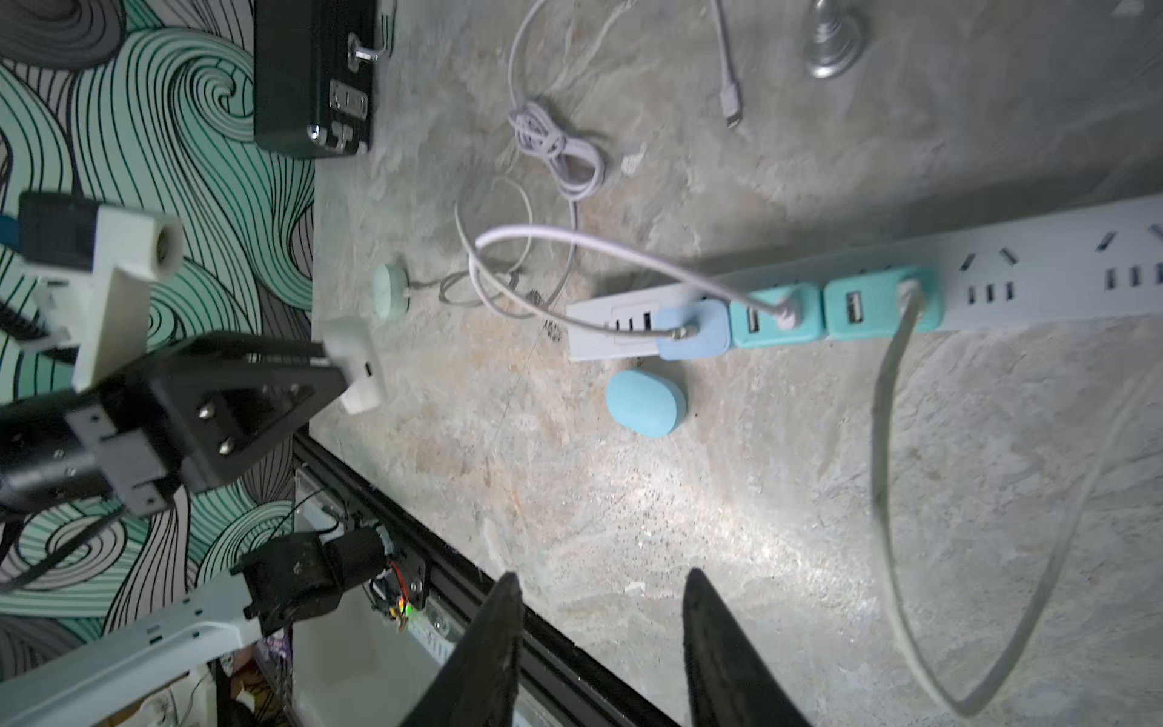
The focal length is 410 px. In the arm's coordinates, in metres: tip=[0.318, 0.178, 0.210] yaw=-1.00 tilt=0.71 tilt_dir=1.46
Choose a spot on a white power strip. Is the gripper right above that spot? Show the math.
White power strip: pixel (1068, 266)
Where the gripper would land: (770, 432)
Error right in the image: about 0.120 m
Error up in the image: about 0.086 m
Image right, in the arm's axes = (cos(yaw), sin(yaw)) = (cos(-1.00), sin(-1.00)) = (0.540, -0.841)
Image up, in the arm's axes = (-sin(yaw), cos(yaw)) = (0.841, 0.540)
Move = error right * image right + error up * image up = 0.120 * (0.540, -0.841) + 0.086 * (0.841, 0.540) = (0.137, -0.054) m
Target = tip + move = (0.318, 0.178) + (0.137, -0.054) = (0.455, 0.124) m
Length of the move = sqrt(0.137^2 + (-0.054)^2) = 0.147 m
Lined up (within 0.02 m)? 0.147 >= 0.02, so no
